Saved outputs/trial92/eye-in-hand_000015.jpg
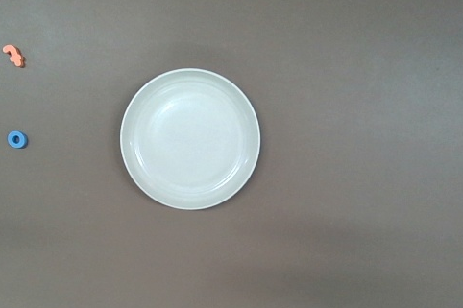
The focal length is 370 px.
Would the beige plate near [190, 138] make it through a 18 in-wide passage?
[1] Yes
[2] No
1

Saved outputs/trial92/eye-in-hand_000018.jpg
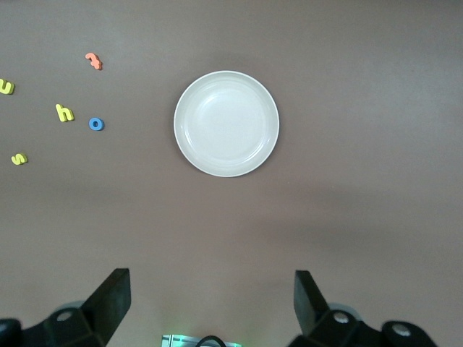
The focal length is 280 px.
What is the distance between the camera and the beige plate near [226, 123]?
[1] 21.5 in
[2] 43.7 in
1

